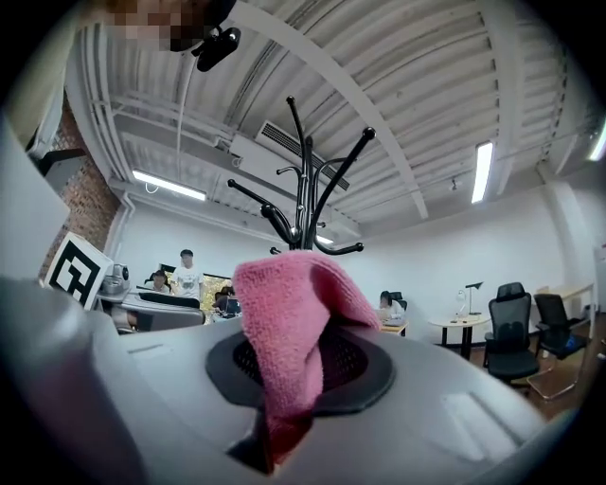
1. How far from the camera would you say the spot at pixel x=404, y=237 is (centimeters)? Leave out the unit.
271.4
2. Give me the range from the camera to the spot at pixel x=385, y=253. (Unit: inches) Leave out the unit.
117.7
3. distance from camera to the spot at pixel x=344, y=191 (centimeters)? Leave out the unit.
199.5
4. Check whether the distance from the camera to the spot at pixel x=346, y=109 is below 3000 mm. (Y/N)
Y
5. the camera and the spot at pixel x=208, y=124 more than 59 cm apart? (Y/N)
Y
